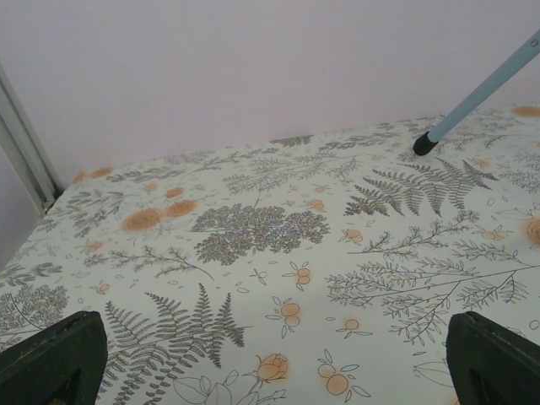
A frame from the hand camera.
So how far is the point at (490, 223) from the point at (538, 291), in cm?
That's roughly 7.5 cm.
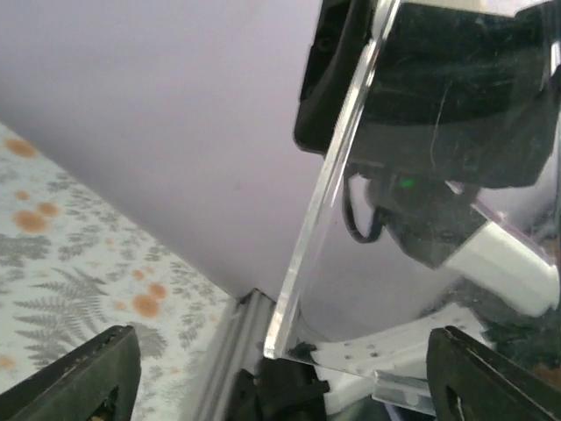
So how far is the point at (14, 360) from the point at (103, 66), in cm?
That's roughly 47.6 cm.
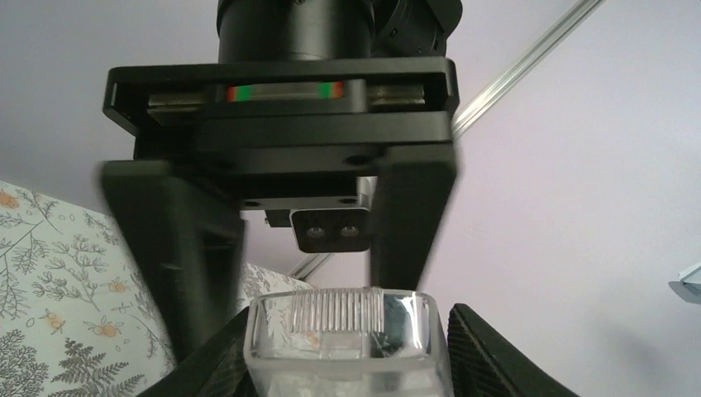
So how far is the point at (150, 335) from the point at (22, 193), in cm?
That's roughly 20.0 cm.
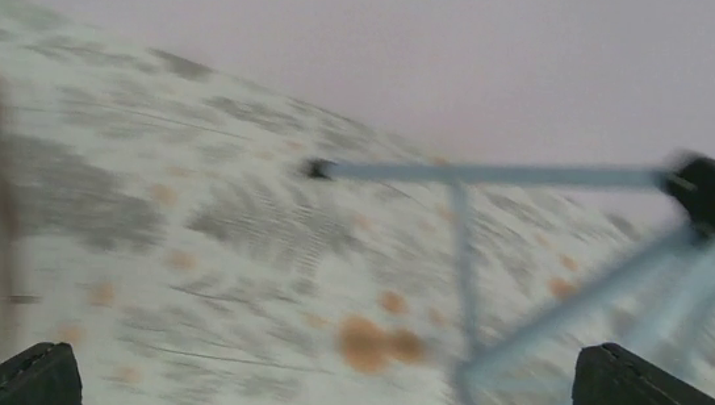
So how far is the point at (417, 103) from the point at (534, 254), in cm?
That's roughly 21.1 cm.
